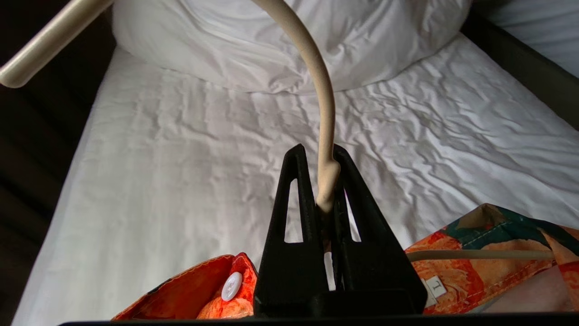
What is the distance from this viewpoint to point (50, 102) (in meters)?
1.422

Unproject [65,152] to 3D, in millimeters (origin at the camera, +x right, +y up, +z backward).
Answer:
(-1135, 69, -1476)

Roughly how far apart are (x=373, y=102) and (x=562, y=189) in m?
0.420

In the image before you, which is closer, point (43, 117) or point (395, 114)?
point (395, 114)

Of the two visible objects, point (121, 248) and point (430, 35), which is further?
point (430, 35)

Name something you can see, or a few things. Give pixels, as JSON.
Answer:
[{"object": "hanger", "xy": [323, 112]}]

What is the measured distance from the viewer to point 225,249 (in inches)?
20.79

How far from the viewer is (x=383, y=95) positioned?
30.23 inches

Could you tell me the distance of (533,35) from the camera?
1318 mm

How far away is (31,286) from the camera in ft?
1.681

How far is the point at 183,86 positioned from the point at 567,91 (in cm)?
156.4

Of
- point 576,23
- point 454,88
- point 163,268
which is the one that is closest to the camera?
point 163,268

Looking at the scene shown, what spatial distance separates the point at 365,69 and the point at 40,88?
1.507 metres

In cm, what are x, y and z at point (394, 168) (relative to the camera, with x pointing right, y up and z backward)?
(22.2, -0.5, -61.4)

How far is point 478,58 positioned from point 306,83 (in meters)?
0.514

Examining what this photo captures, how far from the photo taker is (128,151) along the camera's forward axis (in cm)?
70.0

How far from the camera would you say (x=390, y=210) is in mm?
552

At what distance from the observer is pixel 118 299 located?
1.587ft
